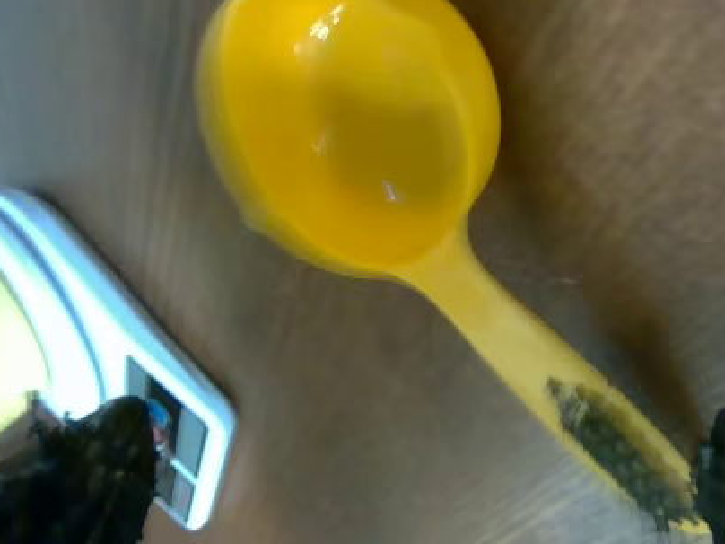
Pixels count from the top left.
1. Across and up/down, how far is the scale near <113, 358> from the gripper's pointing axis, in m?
left 0.165 meters, down 0.116 meters
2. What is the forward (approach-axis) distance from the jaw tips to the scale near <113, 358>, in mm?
around 166 millimeters
